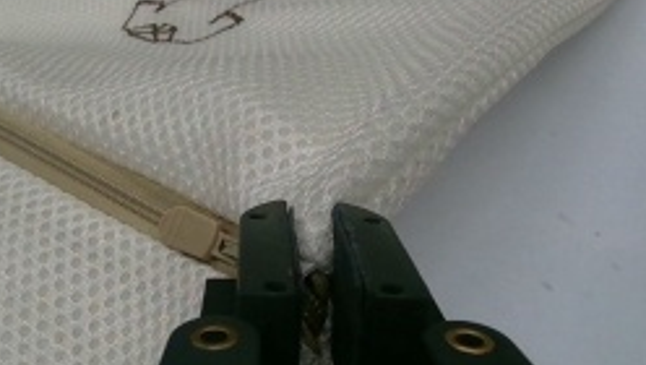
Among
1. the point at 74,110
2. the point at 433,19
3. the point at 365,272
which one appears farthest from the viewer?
the point at 433,19

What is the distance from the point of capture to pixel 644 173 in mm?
195

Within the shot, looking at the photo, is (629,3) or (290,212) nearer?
(290,212)

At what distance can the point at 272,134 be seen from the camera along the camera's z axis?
0.15m

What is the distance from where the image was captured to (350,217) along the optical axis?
0.10 meters

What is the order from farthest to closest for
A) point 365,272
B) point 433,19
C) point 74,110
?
point 433,19
point 74,110
point 365,272

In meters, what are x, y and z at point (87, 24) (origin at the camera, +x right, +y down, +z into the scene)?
(-0.106, -0.071, 0.249)

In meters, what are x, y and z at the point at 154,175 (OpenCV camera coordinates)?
(-0.048, -0.002, 0.157)

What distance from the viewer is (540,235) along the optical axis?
0.578 ft

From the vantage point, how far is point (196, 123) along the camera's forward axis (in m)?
0.16

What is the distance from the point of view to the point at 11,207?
0.499 feet

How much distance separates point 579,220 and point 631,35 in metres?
0.10

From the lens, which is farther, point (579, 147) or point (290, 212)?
point (579, 147)

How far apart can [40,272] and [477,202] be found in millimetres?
130

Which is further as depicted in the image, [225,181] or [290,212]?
[225,181]

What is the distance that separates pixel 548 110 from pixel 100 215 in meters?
0.16

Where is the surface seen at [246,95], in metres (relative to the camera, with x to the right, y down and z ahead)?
(-0.023, -0.025, 0.167)

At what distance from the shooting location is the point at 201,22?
9.59 inches

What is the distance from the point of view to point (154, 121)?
16.3 cm

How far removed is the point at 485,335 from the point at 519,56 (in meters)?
0.14

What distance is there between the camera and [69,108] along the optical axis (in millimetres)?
169

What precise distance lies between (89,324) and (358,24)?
14.0cm

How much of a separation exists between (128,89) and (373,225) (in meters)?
0.11
